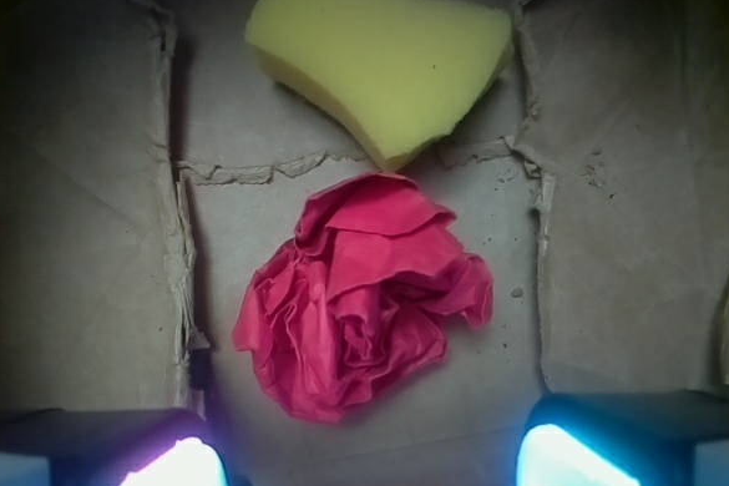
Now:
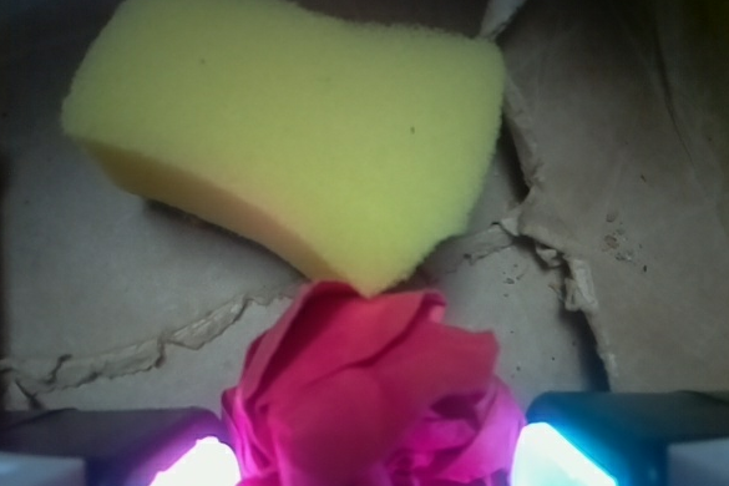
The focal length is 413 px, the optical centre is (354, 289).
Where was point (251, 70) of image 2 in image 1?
[347, 16]
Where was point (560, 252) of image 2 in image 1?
[539, 167]
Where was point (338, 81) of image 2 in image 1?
[396, 29]
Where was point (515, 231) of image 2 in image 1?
[512, 146]
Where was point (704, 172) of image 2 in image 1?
[695, 134]
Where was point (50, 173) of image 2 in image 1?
[221, 53]
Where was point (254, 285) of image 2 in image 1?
[332, 147]
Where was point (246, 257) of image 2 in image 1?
[329, 128]
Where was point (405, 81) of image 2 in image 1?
[438, 33]
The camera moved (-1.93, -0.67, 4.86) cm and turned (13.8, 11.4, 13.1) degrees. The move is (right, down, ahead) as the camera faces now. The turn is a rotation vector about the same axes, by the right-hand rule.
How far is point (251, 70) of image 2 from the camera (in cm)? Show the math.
Same point in image 1: (347, 16)
Lens distortion: too large to triangulate
Depth by eye ≈ 5.5 cm
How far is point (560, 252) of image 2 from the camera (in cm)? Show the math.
Same point in image 1: (539, 167)
Lens distortion: small
Corrected for the turn = (539, 167) rotated by (-13.8, -11.4, -13.1) degrees = (424, 248)
Shift in x = 424 − 560 = -136 px
Pixels from centre = 424 − 354 = 70 px
Depth = (focal length × move right − pixels from centre × move ahead) / shift = (413 × (-1.93) − 70 × 4.86) / (-136) = (-797.09 − 340.2) / (-136) = -1137.29 / (-136) = 8.4 cm
